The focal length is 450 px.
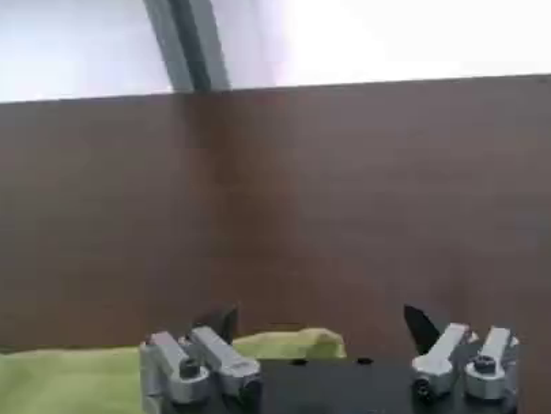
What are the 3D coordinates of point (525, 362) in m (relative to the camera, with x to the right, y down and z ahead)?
(0.137, 0.085, 0.233)

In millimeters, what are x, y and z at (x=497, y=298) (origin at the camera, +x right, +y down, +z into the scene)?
(138, 57, 267)

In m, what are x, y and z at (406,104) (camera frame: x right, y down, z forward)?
(0.140, -0.109, 0.466)

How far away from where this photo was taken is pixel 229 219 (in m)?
0.364

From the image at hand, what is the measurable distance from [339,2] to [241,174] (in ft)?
1.195

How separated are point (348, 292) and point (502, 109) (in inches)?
10.82

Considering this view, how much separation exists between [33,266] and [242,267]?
0.170m

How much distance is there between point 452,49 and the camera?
63.7cm

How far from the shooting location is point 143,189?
41.8 centimetres

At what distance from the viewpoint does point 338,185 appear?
37.7 centimetres

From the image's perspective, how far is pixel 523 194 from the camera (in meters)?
0.334

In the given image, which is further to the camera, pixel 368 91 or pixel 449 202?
pixel 368 91

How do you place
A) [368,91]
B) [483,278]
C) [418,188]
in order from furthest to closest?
[368,91], [418,188], [483,278]

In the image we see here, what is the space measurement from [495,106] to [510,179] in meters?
0.118

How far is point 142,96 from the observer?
59.8cm

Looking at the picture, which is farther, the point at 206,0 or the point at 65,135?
the point at 206,0

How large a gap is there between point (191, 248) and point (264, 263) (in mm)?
62

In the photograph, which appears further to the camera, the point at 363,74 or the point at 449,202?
the point at 363,74

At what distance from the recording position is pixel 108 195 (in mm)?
419

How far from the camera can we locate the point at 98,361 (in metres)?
0.262

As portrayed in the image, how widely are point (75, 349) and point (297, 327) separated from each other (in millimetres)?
140

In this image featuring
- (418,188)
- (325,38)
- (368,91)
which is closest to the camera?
(418,188)

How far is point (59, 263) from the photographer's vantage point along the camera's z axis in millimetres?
354
